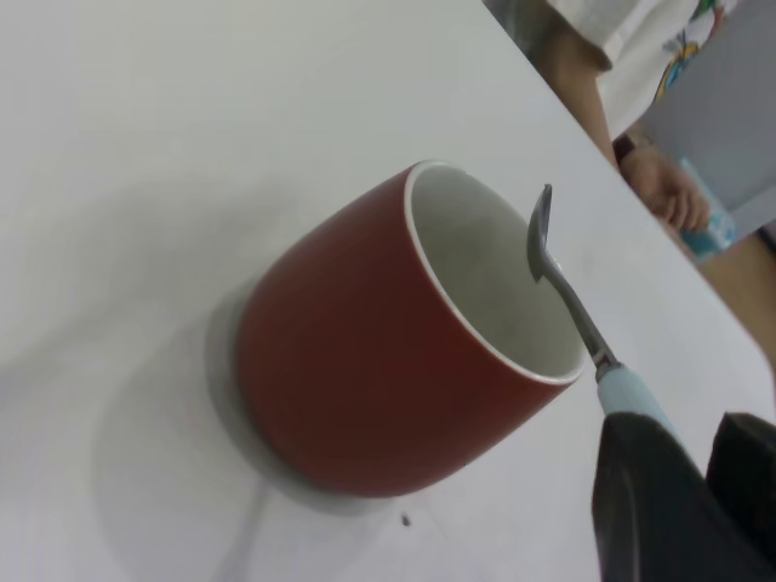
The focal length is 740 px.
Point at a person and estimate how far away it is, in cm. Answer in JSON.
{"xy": [631, 73], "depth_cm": 110.1}
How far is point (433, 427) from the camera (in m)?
0.216
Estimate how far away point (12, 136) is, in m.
0.244
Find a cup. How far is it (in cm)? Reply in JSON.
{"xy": [388, 352], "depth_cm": 20.8}
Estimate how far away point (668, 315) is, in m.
0.597
